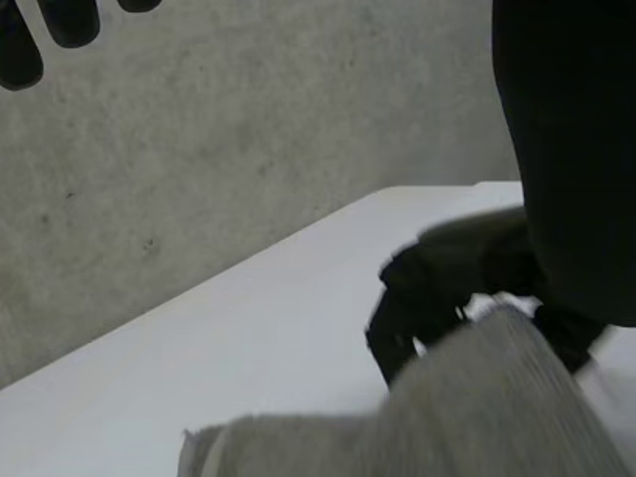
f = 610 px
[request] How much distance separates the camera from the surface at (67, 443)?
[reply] 48.7 centimeters
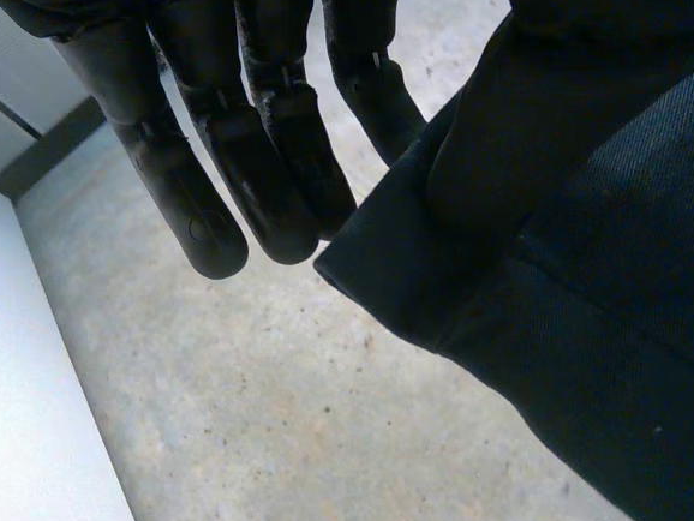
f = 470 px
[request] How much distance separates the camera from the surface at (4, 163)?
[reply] 108.6 centimeters
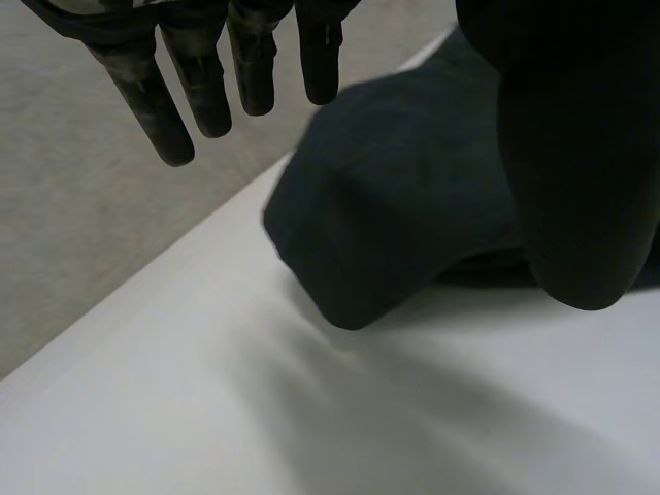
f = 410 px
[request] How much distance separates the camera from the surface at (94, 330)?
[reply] 50.5 centimeters
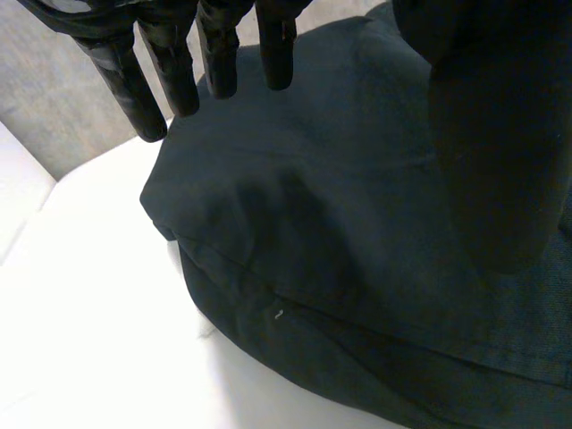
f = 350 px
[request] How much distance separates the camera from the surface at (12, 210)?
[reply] 53.8 centimeters
